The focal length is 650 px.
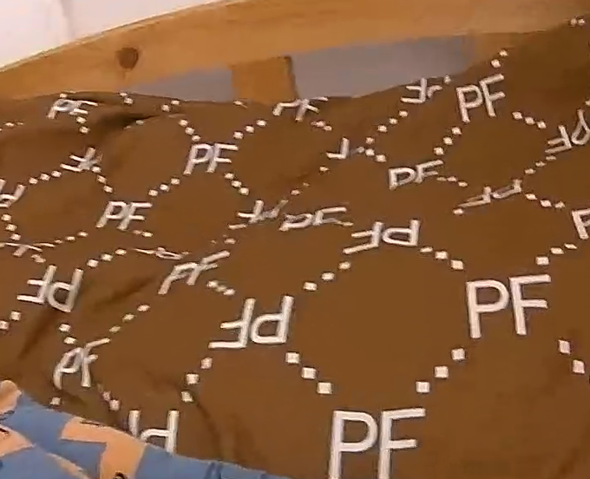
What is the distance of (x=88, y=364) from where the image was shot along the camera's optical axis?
0.945 feet

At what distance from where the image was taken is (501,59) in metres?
0.383

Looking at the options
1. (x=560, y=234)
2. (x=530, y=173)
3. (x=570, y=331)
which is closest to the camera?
(x=570, y=331)

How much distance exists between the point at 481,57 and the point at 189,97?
0.736 ft

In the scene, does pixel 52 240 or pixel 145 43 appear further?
pixel 145 43

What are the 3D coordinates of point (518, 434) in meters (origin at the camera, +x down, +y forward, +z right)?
(0.061, 0.196, 0.074)

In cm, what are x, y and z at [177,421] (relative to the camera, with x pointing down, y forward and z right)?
(7.0, 24.0, -4.6)

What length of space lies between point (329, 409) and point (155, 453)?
0.064 metres

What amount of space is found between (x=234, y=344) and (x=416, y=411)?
7.9 cm

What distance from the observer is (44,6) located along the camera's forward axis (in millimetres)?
575

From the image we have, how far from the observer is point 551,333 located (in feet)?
0.708

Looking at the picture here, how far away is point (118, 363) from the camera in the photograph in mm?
276

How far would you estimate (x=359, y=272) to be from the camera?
268mm

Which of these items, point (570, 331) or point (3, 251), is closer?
point (570, 331)

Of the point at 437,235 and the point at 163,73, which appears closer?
the point at 437,235

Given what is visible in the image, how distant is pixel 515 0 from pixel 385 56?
0.106 m

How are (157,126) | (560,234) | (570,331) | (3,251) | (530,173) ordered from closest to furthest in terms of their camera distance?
(570,331), (560,234), (530,173), (3,251), (157,126)

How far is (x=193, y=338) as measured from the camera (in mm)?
266

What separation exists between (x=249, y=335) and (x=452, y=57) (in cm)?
29.5

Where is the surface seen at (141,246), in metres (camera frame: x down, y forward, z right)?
(0.003, 0.382, -0.091)

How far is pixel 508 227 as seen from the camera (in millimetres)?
270

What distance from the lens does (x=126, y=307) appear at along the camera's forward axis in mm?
317

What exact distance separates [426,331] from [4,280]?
9.58 inches
